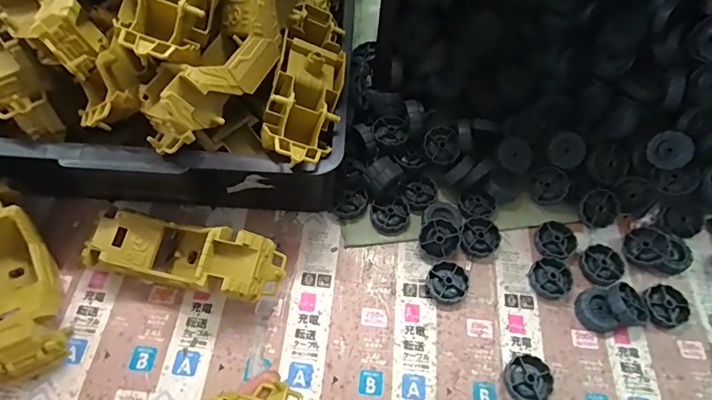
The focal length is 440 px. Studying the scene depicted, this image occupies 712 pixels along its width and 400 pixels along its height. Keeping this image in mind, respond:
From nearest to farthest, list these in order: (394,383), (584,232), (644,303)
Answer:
(394,383), (644,303), (584,232)

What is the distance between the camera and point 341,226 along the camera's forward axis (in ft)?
1.445

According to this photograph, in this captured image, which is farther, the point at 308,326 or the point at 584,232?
the point at 584,232

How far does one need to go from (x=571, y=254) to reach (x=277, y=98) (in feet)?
1.053

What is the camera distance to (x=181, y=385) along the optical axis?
0.360m

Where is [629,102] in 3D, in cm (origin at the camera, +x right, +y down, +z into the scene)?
(27.3, -9.8, 44.0)

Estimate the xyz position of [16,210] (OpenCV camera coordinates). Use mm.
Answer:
(-282, 9, 366)

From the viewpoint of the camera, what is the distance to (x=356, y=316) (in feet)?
1.302

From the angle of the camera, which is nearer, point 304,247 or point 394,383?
point 394,383

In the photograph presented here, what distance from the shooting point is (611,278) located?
16.44 inches

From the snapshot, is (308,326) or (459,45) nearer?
(308,326)

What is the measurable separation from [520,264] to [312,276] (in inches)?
7.96

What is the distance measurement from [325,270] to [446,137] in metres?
0.182

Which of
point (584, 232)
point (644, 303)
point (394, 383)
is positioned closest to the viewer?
point (394, 383)

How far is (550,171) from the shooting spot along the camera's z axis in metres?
0.461

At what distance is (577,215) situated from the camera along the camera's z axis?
459 mm

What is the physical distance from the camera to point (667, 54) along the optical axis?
0.425 meters

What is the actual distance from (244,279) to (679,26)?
1.517 ft

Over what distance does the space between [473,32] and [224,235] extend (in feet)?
1.068

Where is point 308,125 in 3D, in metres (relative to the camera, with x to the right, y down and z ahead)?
(-0.039, -0.061, 0.358)

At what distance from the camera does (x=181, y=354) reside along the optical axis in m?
0.372

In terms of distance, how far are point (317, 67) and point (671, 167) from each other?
35.7 centimetres

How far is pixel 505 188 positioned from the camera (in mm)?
453
